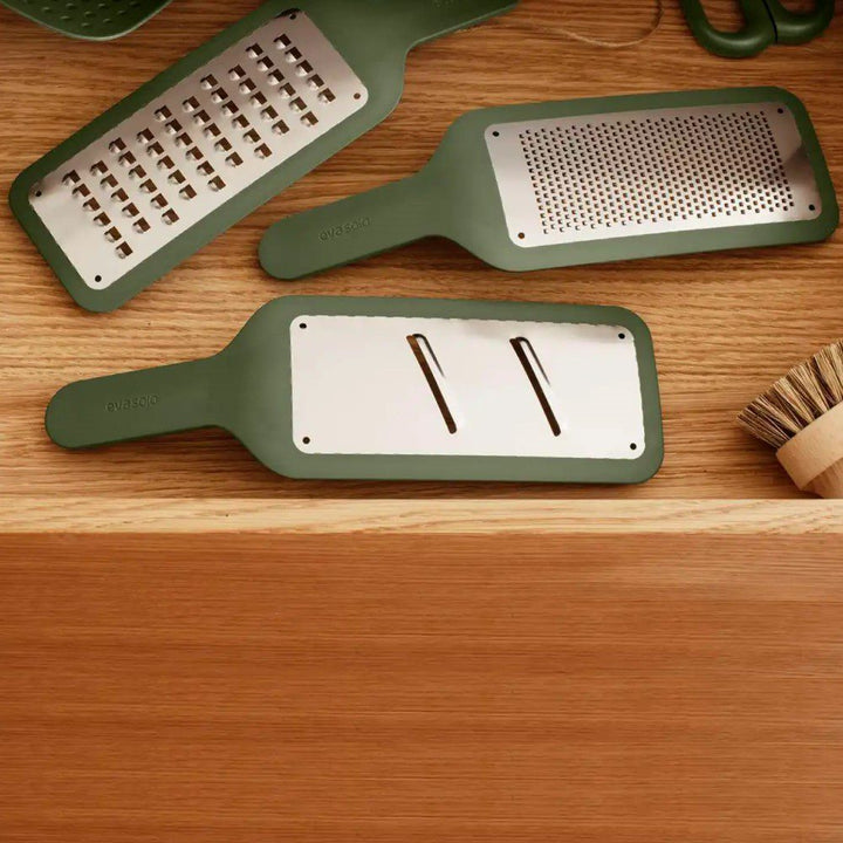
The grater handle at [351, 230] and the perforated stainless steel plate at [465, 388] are 10.2 centimeters apart.
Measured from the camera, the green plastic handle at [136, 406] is 72.3 centimeters away.
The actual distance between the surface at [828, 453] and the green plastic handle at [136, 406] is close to 31.3 centimeters.
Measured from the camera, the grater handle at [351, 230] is 77.0 centimeters away.
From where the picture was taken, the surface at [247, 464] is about 73.3 centimeters away.
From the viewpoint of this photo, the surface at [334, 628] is 64.4 centimeters away.
